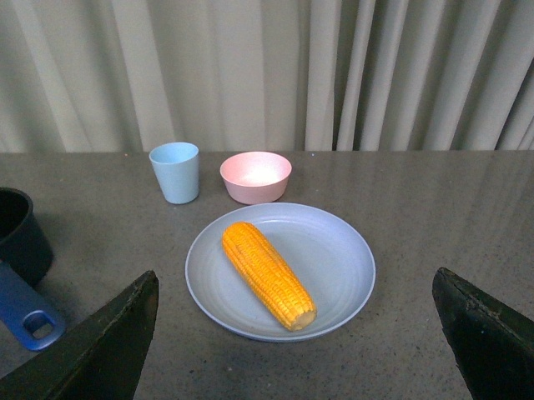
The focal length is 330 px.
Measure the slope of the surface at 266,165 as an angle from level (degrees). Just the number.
62
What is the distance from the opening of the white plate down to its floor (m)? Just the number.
0.024
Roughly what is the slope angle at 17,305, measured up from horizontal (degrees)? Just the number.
2
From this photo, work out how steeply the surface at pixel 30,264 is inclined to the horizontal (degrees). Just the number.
85
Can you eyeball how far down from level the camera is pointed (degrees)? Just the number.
33
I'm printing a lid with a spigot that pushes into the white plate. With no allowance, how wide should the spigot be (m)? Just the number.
0.205
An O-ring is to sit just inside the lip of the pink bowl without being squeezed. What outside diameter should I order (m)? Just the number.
0.106
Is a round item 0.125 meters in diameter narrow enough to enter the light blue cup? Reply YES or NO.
NO
